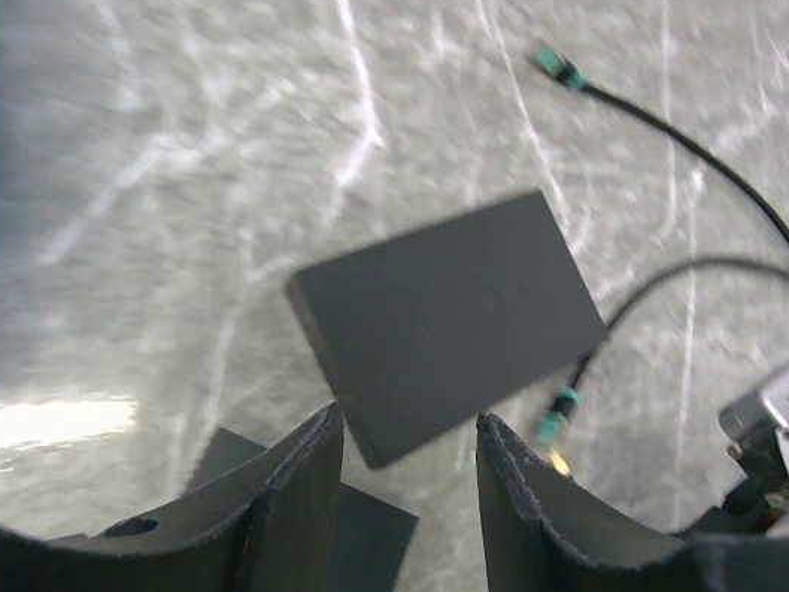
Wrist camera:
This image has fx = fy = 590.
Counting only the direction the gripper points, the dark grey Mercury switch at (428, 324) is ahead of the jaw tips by 0.115 meters.
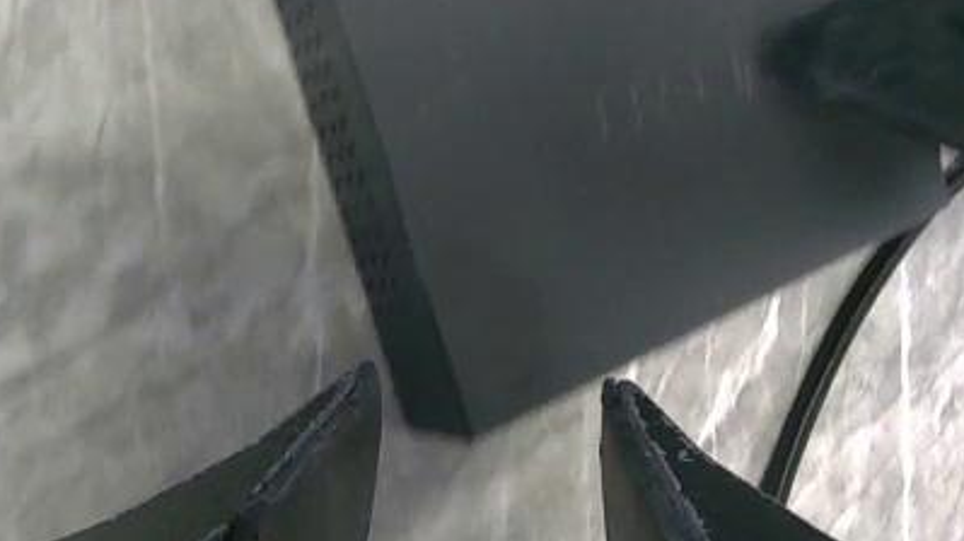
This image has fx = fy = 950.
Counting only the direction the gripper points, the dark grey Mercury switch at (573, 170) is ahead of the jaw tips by 0.050 meters.
